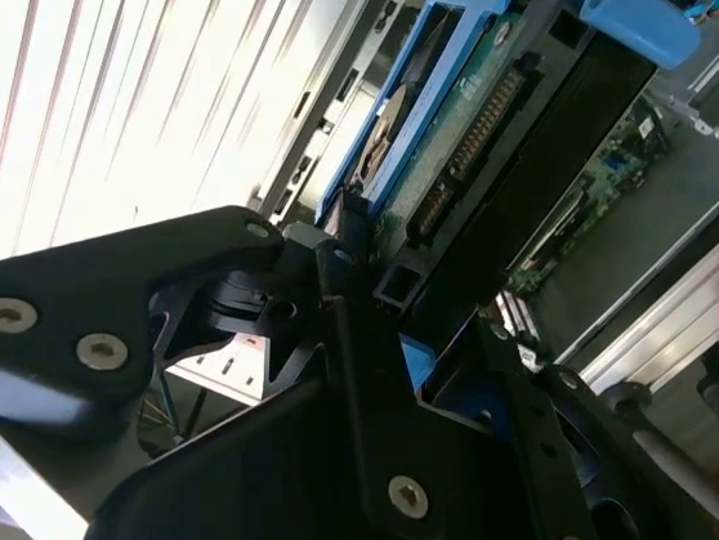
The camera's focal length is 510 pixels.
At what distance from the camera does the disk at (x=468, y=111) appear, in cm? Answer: roughly 11.7 cm
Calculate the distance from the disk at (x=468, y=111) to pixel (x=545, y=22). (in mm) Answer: roughly 24 mm
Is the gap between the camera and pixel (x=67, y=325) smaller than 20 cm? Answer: yep
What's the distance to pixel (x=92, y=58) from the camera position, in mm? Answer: roughly 540 mm
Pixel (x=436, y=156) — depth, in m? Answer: roughly 0.124 m
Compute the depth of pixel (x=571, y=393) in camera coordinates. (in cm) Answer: roughly 12.0 cm
